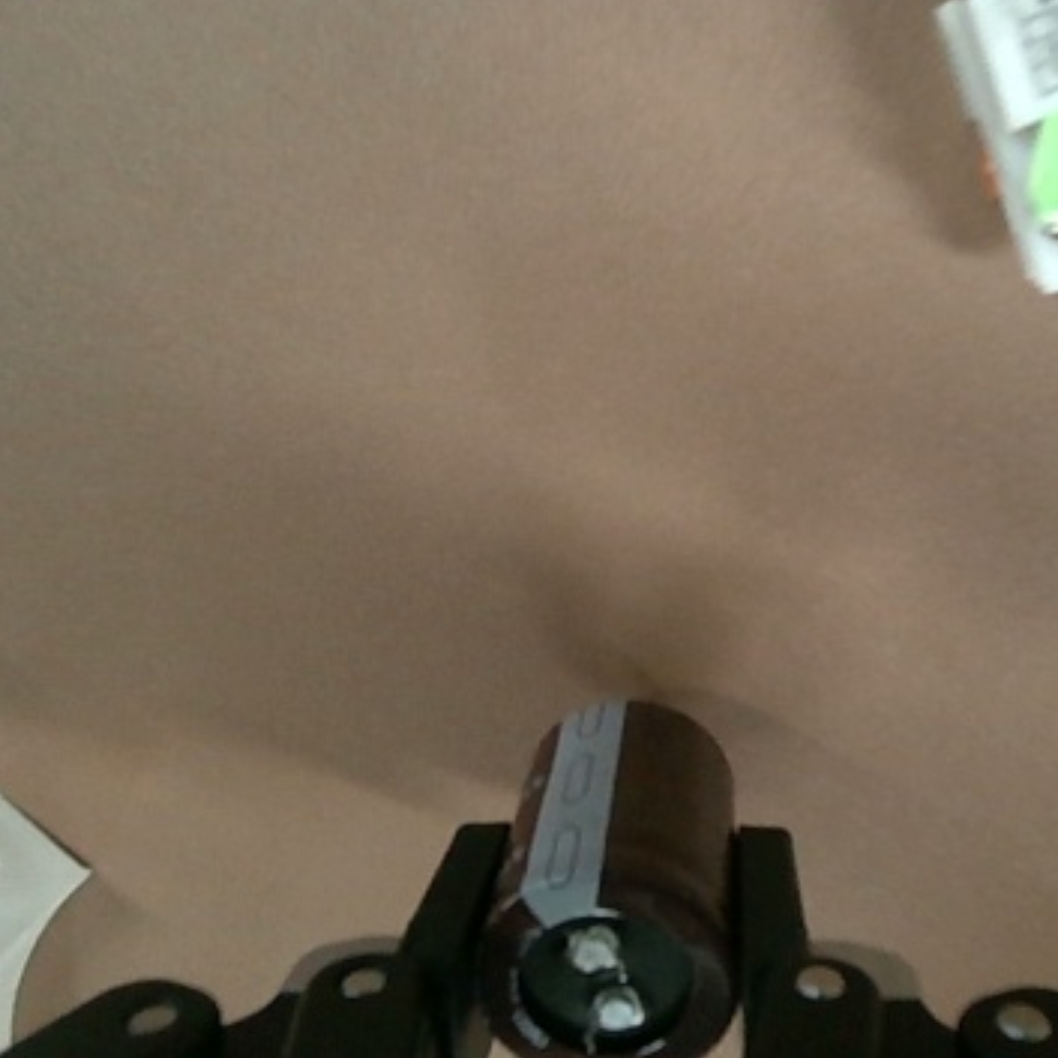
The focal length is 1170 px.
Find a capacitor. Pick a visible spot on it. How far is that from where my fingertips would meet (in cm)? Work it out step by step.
Where the fingertips would meet: pixel (620, 937), depth ≈ 16.4 cm
Capacitor: pixel (606, 966), depth ≈ 13.1 cm
Forward = object depth − fingertip depth = 13.1 − 16.4 = -3.3 cm
Right of the fingertips ≈ 0.1 cm
Down from the fingertips ≈ -0.9 cm
Total distance = √(forward² + right² + down²) = √((-3.3)² + 0.1² + (-0.9)²) = 3.4 cm
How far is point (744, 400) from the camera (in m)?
0.159
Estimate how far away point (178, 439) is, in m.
0.167
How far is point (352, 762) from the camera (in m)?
0.184
